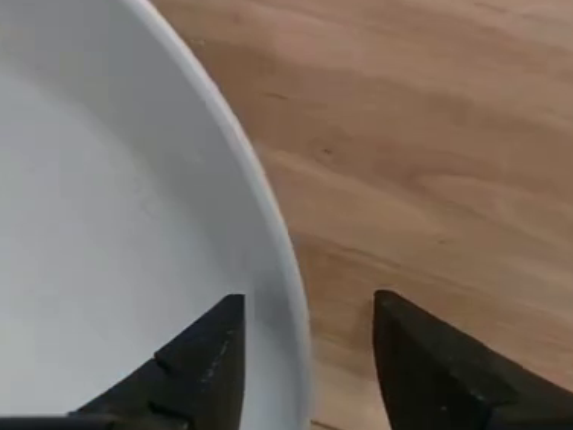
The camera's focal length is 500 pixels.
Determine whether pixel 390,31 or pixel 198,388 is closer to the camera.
That would be pixel 198,388.
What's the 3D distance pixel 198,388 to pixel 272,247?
Approximately 52mm.
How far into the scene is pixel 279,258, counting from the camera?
113mm, roughly.
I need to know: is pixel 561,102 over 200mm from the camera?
no
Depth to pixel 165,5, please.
I'd estimate 104mm.
